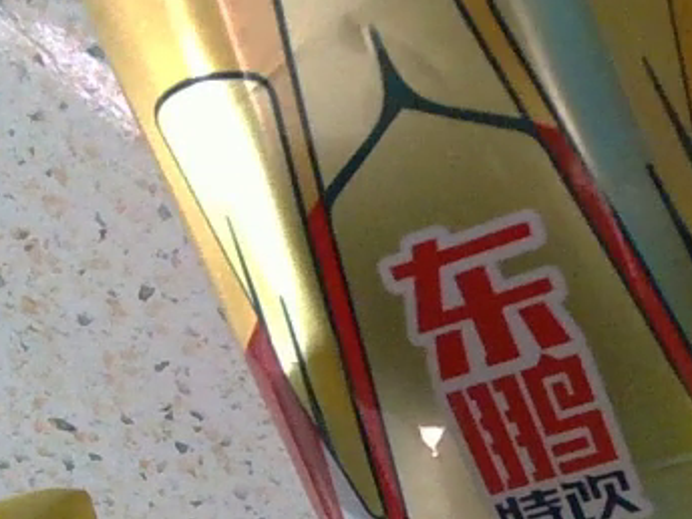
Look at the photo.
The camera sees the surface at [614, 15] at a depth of 65 millimeters.
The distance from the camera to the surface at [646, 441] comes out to 74 millimeters.
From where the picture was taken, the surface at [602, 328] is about 71 millimeters away.
